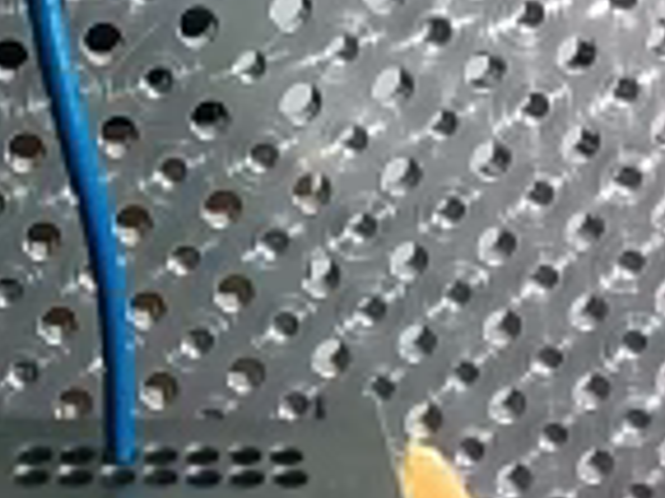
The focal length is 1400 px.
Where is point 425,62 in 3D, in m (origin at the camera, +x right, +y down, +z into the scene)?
(0.019, -0.040, 0.306)

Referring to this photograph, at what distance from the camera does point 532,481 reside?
345mm

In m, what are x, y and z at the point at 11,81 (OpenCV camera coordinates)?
(-0.066, -0.035, 0.286)

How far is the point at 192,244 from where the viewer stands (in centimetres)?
30.6

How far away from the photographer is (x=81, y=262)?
0.30 meters

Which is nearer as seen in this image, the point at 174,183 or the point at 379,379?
the point at 174,183

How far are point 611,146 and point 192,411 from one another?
11.0 cm

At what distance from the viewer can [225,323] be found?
31.4 cm

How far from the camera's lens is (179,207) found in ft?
0.99

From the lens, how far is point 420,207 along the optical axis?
31.6 cm

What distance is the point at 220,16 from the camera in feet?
0.96

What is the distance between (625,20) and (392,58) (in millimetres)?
51

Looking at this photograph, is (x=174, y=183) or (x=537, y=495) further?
(x=537, y=495)

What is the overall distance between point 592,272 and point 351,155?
6.4 centimetres

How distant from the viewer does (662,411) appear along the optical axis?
34.6 cm

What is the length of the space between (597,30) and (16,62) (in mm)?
124

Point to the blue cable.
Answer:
(67, 114)
